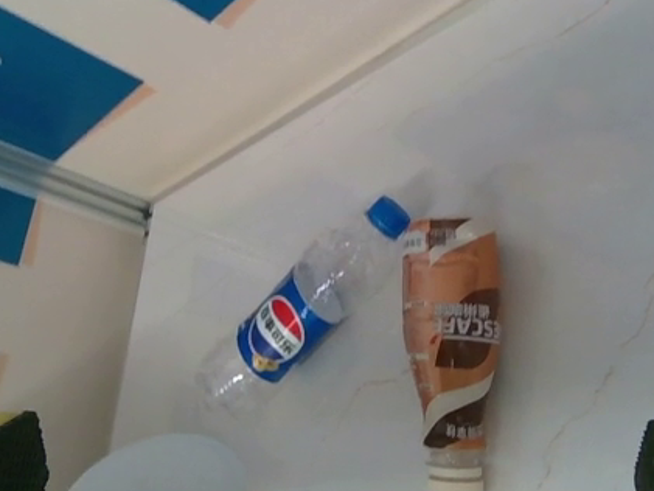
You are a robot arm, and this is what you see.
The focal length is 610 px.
(1) Shove the blue-labelled bottle at (x=344, y=268) away from the white cap at (x=451, y=484): does it go right or left in this picture?
A) right
B) left
Solution: B
(2) If the gripper slid straight sideways into the white cap at (x=451, y=484), which side of the white cap at (x=451, y=484), as the camera sees it, would take the hit, left or right?
A) right
B) left
Solution: B
